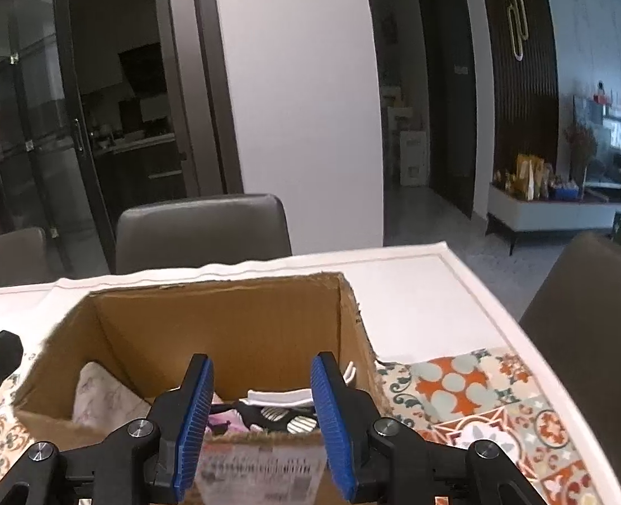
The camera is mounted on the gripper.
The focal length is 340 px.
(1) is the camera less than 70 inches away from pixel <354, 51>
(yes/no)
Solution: yes
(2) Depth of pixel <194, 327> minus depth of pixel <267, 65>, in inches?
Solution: -35 inches
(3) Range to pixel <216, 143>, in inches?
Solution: 54 inches
